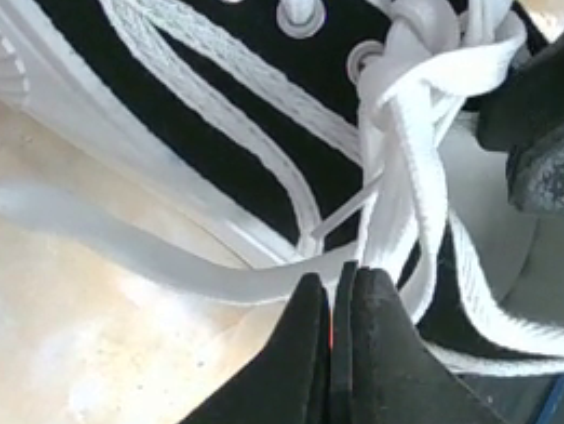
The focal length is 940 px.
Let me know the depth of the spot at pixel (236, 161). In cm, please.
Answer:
18.0 cm
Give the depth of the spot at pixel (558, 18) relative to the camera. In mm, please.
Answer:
319 mm
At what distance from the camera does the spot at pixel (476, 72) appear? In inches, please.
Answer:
6.6 in
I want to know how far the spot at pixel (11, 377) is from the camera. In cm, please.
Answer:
21.4 cm
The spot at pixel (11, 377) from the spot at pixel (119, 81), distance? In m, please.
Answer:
0.083 m
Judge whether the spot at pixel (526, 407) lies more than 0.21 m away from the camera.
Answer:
yes
